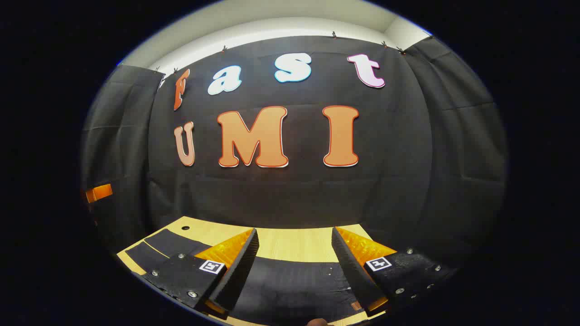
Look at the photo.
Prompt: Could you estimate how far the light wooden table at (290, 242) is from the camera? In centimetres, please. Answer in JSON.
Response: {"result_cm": 55.0}

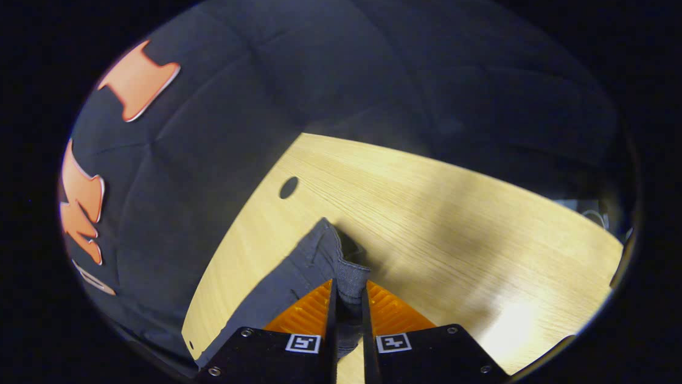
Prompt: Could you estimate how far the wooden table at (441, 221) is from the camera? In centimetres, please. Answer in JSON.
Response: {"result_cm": 17.0}

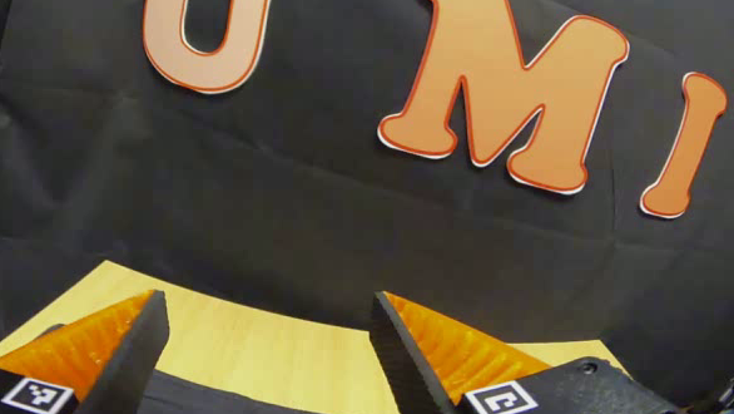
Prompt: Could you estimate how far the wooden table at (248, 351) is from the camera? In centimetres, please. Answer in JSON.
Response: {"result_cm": 63.1}

